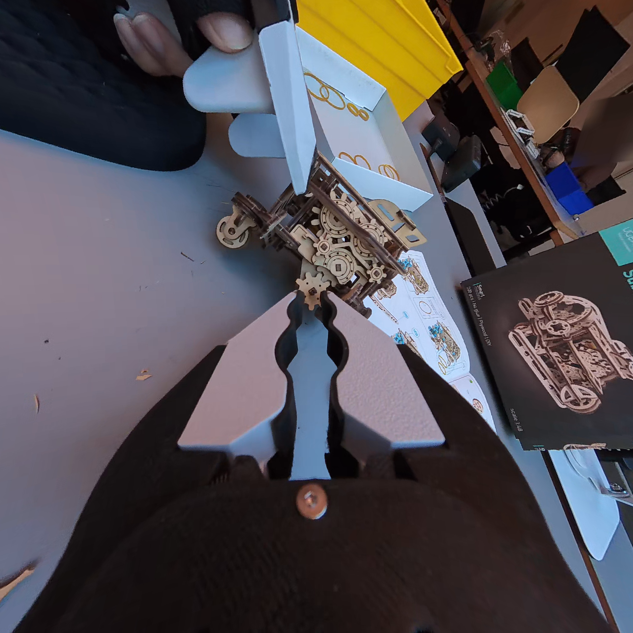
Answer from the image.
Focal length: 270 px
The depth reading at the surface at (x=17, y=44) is 133 millimeters.
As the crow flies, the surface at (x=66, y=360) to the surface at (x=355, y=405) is 128 millimeters.
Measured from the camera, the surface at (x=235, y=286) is 175 millimeters away.
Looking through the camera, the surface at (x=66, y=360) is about 116 millimeters away.
